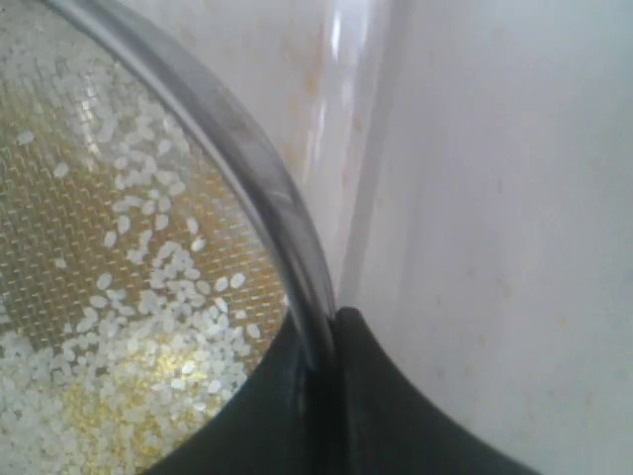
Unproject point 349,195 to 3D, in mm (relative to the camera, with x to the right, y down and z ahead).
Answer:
(12, -8, 167)

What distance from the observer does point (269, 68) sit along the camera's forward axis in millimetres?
155

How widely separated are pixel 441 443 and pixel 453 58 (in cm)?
11.8

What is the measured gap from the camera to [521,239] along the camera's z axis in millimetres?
166

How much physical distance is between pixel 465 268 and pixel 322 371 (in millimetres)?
93

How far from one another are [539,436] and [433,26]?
0.504 ft

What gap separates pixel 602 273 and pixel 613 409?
54 millimetres

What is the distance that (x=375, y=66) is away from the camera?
15.3 centimetres

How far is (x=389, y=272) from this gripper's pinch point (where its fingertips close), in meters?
0.061

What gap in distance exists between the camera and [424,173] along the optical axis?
162mm

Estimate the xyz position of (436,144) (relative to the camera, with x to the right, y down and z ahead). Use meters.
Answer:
(0.040, -0.024, 0.159)

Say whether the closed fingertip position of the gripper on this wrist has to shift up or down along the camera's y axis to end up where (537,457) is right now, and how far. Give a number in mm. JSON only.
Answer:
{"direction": "down", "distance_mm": 58}

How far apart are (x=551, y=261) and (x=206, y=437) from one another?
0.139 metres

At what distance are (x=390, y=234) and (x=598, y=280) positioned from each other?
72 mm

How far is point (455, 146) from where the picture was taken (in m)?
0.159

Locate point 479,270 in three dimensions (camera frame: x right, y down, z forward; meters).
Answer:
(0.057, 0.018, 0.170)

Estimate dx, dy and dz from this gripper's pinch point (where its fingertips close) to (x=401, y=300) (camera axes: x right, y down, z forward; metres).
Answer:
(0.030, -0.004, 0.057)

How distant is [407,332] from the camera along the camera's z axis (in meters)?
0.180

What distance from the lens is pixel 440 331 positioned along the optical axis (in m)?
0.179

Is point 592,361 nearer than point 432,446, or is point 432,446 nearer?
point 432,446

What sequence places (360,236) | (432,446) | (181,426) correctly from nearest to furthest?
(432,446)
(181,426)
(360,236)

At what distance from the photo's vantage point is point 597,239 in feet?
0.534

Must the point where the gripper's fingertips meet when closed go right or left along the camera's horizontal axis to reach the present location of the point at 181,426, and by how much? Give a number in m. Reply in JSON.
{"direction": "left", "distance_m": 0.042}

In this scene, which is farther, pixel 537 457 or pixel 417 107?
pixel 537 457

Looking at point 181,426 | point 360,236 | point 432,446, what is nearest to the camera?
point 432,446

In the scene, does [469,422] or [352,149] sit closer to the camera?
[352,149]

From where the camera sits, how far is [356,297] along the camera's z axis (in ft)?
0.586
